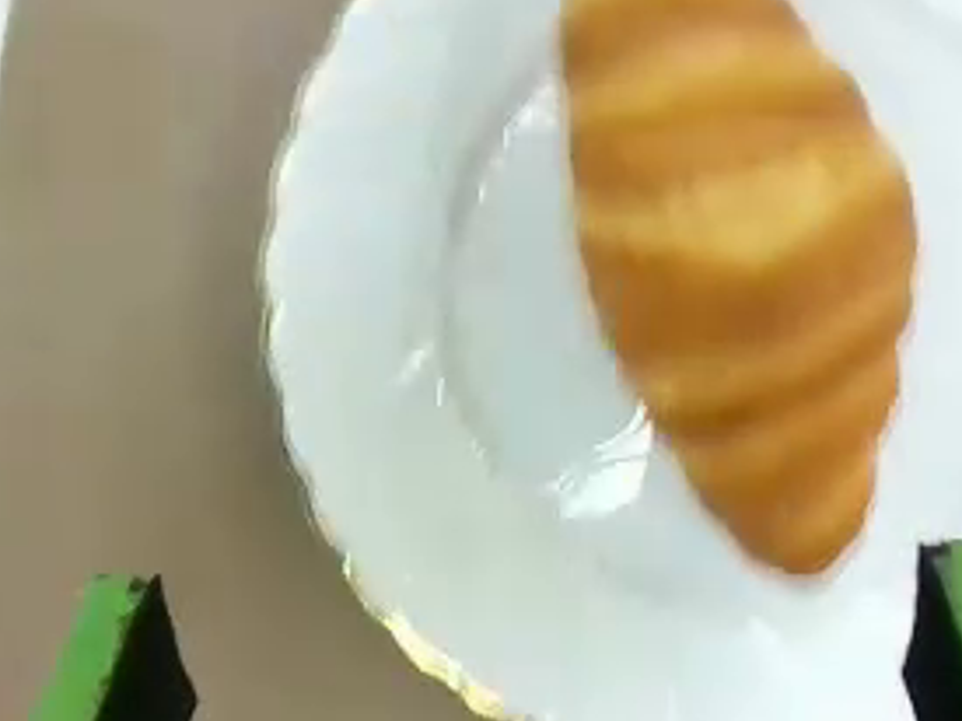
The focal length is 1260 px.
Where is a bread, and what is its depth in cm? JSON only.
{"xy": [739, 190], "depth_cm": 23.1}
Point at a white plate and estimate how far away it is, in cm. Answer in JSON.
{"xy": [508, 512], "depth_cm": 28.3}
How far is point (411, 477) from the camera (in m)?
0.280
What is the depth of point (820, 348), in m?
0.239
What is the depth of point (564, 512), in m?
0.284
